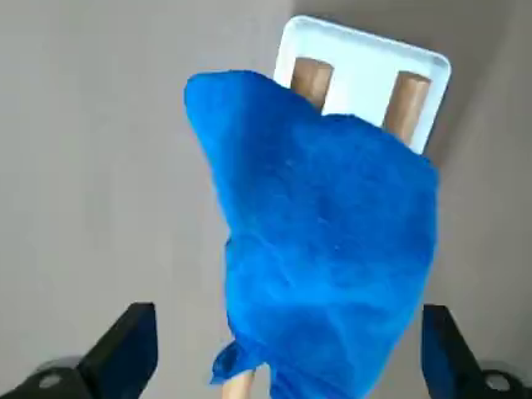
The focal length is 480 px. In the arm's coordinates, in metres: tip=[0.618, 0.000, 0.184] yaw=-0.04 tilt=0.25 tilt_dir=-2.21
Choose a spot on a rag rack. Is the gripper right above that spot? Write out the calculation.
Rag rack: at (365, 60)
Going straight down, the gripper lands at: (308, 264)
Gap right in the image ≈ 0.010 m
Gap up in the image ≈ 0.058 m
Image right, in the arm's axes = (cos(yaw), sin(yaw)) = (cos(-0.04), sin(-0.04)) = (0.999, -0.040)
Image up, in the arm's axes = (-sin(yaw), cos(yaw)) = (0.040, 0.999)
Move = gap right × image right + gap up × image up = 0.010 × (0.999, -0.040) + 0.058 × (0.040, 0.999) = (0.012, 0.058) m
New position = tip + move = (0.618, 0.000) + (0.012, 0.058) = (0.630, 0.058) m
Length of the move = √(0.012² + 0.058²) = 0.059 m
Lined up (within 0.02 m)? 0.059 ≥ 0.02, so no
